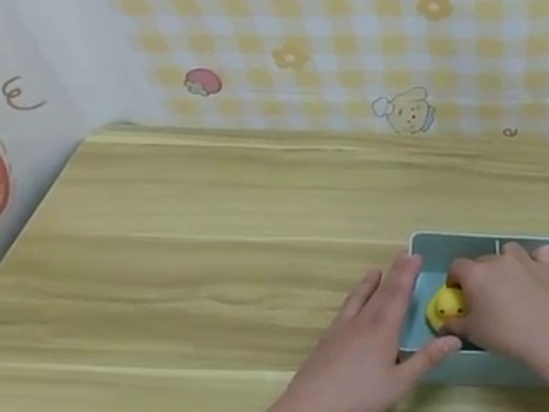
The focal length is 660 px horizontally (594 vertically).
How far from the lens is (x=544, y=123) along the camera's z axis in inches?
25.97

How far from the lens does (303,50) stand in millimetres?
657

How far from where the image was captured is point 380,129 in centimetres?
72.2

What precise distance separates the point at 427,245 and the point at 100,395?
0.287m

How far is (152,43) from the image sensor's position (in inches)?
27.65

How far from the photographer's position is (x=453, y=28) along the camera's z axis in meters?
0.588

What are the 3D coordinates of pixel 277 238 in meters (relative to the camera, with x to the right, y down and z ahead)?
(0.005, 0.032, 0.636)

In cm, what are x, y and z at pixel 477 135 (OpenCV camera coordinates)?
(21.3, -8.4, 69.1)

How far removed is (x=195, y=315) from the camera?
0.618 meters

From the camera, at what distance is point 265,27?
649 mm

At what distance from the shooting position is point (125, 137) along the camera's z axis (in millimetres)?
795

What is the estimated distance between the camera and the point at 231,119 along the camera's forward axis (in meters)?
0.768

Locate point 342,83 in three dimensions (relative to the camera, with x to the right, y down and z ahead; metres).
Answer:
(0.067, -0.138, 0.683)
